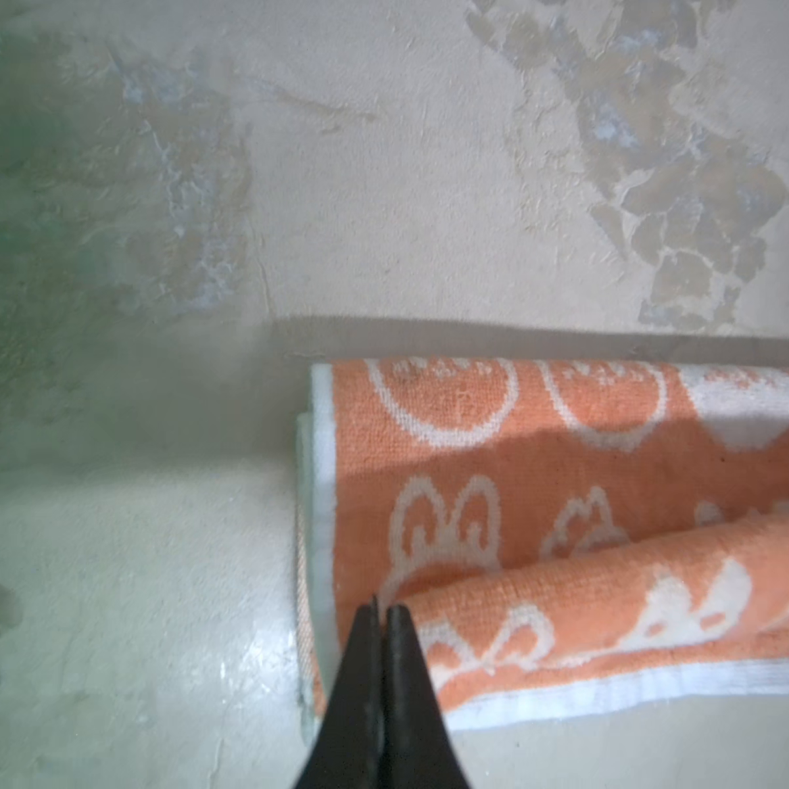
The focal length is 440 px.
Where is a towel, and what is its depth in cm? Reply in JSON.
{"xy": [543, 500], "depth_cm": 14.9}
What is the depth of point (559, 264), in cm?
17.2
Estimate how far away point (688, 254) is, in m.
0.185
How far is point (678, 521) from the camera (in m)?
0.163
